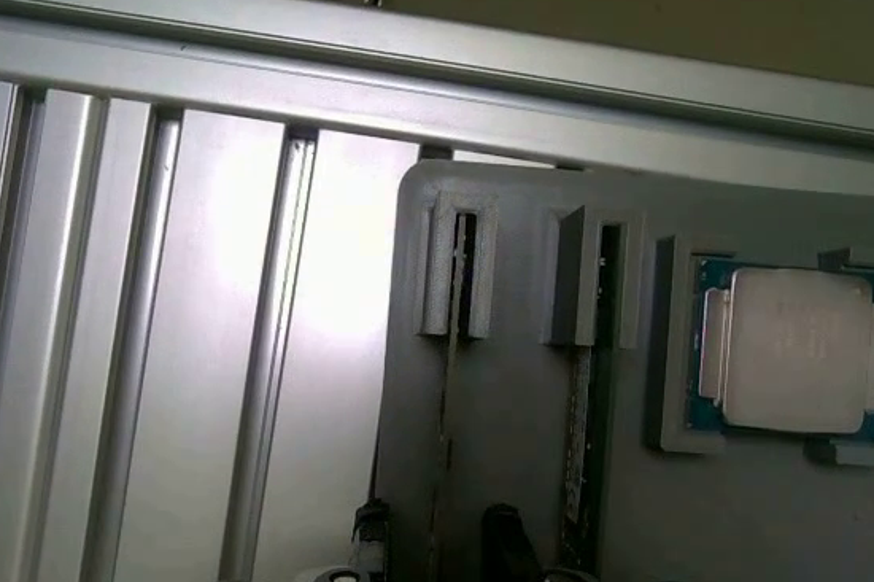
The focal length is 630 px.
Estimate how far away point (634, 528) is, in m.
0.17
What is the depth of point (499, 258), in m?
0.17
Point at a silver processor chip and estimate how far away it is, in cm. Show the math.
Position in the image: (795, 336)
Edges: (787, 430), (798, 271)
Apparent size = √((798 − 787)² + (430 − 271)²) = 159 px
True size ≈ 4.1 cm
Depth = focal length × true size ÷ apparent size = 630 × 4.1 ÷ 159 = 16.2 cm
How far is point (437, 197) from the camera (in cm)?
15.6
